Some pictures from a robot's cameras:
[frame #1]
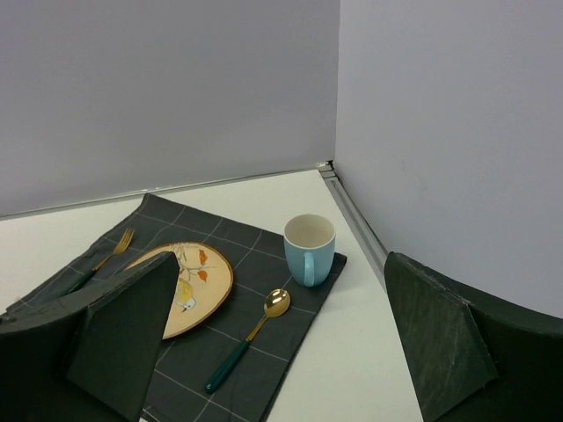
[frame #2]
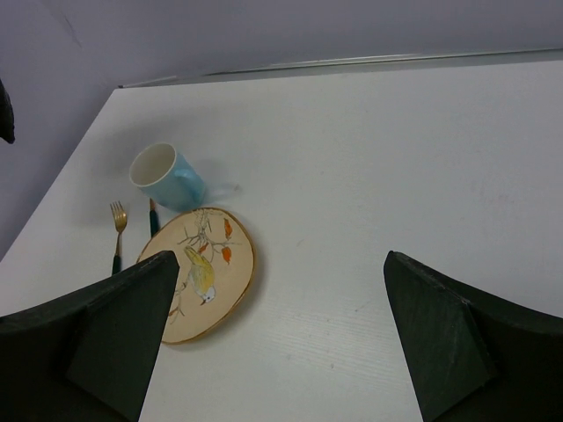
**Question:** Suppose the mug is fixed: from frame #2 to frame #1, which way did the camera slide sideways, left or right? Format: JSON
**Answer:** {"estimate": "left"}

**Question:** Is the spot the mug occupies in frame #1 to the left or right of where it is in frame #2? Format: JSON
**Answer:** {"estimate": "right"}

